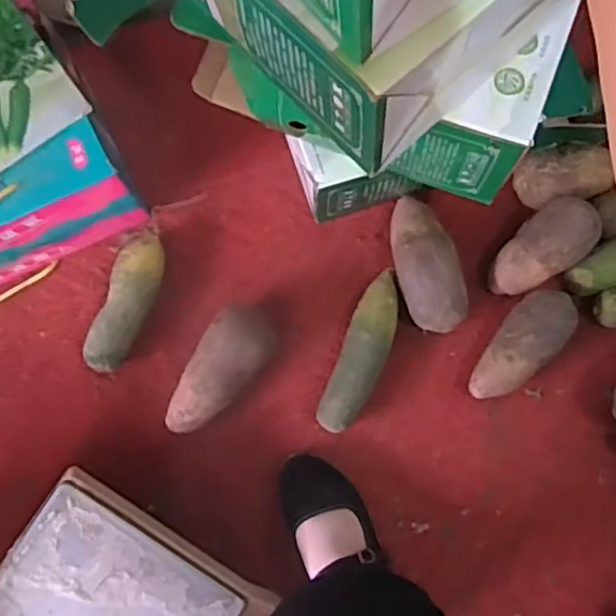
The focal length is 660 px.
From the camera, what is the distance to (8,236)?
748 millimetres

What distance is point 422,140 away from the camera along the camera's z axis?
0.634 metres

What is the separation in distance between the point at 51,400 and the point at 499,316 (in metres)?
0.571

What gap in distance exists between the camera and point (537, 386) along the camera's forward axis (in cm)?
79.0

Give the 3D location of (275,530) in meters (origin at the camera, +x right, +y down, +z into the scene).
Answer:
(-0.038, 0.271, 0.800)

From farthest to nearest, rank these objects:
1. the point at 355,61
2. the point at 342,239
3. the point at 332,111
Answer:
the point at 342,239 → the point at 332,111 → the point at 355,61

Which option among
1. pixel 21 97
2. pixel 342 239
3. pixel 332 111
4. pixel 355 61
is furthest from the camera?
pixel 342 239

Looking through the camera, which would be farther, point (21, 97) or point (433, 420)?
point (433, 420)

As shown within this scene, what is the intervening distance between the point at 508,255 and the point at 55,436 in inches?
23.79

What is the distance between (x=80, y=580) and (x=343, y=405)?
0.333 metres

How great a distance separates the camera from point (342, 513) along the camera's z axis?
73.7 centimetres

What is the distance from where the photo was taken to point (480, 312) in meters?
0.822

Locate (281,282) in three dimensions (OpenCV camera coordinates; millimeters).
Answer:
(-32, -32, 838)

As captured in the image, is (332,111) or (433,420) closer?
(332,111)

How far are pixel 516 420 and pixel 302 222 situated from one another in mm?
370

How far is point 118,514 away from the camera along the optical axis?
0.708 metres

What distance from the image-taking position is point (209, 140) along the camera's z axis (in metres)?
0.848

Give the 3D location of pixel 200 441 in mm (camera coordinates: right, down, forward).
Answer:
(-132, 165, 822)

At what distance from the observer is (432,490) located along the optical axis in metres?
0.799

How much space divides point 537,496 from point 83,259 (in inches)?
25.26

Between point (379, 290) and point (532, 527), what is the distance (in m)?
0.340

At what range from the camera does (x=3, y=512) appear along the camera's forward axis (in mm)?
845

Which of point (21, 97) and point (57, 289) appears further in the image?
point (57, 289)
